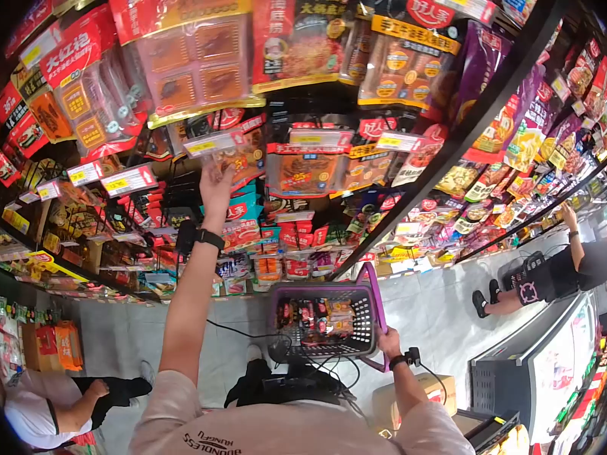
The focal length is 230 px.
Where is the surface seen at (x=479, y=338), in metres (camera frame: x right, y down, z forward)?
(1.581, 1.002, 1.477)

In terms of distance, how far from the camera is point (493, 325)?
1502 mm

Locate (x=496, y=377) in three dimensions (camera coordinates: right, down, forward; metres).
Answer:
(1.433, 1.119, 1.004)

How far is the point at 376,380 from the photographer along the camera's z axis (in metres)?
1.378

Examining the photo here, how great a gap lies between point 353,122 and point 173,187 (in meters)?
0.550

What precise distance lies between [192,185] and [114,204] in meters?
0.296

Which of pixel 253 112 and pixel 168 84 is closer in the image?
pixel 168 84

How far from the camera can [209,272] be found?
416 mm

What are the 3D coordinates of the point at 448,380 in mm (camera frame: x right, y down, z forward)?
(866, 921, 970)

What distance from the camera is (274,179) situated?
531 millimetres

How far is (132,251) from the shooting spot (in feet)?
2.715

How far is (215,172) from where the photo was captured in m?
0.498

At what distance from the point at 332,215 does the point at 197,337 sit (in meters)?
0.753

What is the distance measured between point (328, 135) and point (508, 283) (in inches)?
98.88

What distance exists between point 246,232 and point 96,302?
1.547 metres

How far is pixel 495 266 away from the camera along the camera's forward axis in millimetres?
1880

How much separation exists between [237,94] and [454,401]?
1.808 meters

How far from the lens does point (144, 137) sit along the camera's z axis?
1.724 feet

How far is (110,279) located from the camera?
94.9 centimetres
